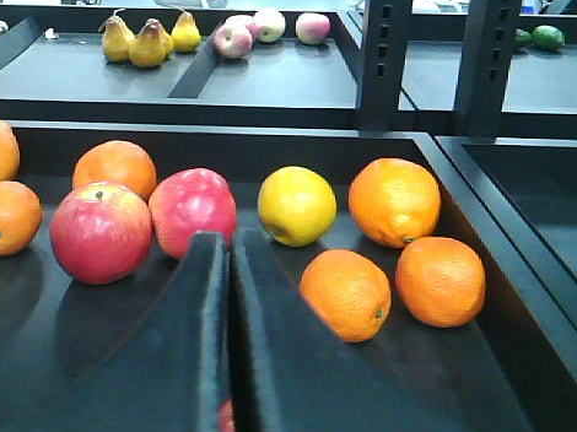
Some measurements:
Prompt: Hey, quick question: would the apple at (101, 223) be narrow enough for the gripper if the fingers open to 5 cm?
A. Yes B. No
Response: B

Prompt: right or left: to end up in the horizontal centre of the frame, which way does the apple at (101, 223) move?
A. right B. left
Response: A

